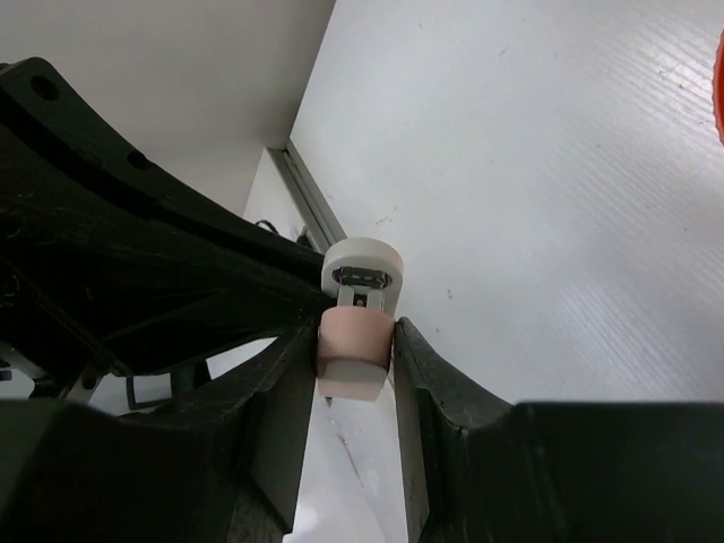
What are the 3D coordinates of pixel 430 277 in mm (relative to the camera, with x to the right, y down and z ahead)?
(58, 9, 442)

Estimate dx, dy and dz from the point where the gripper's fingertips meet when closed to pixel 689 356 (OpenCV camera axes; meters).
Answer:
(0.195, 0.034, 0.113)

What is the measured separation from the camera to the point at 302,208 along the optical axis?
0.647 meters

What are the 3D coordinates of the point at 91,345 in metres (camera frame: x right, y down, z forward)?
(-0.097, 0.027, 0.152)

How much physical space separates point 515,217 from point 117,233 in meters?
0.299

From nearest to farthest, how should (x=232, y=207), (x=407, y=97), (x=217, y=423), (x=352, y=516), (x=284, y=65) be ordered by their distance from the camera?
(x=217, y=423) < (x=407, y=97) < (x=352, y=516) < (x=284, y=65) < (x=232, y=207)

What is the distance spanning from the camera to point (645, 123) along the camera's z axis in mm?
277

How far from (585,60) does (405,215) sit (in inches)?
8.59

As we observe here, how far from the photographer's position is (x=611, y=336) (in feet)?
0.982

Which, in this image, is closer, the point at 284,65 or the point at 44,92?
the point at 44,92

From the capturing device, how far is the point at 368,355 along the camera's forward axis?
125 mm

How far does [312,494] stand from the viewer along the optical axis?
26.24 inches

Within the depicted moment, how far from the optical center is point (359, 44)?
52.5 cm

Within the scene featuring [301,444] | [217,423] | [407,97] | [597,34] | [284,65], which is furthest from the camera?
[284,65]

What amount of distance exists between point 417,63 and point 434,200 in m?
0.141

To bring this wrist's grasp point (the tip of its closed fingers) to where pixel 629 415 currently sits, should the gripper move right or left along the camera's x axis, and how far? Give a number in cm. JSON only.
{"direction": "right", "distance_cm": 2.5}

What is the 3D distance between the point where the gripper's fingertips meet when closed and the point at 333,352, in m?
0.022

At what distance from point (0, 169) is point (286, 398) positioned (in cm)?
9.7

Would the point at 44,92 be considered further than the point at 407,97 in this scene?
No

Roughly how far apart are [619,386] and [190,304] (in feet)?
0.914

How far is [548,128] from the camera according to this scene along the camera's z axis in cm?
33.1

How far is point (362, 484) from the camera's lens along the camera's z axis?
552 millimetres

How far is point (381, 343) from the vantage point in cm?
12.7

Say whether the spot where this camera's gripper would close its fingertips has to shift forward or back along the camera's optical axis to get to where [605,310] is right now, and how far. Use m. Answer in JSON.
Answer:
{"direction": "forward", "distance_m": 0.152}

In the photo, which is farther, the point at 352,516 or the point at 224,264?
the point at 352,516

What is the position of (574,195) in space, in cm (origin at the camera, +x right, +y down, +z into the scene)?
(14.5, -5.2, 31.6)

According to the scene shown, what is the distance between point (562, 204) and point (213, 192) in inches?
24.32
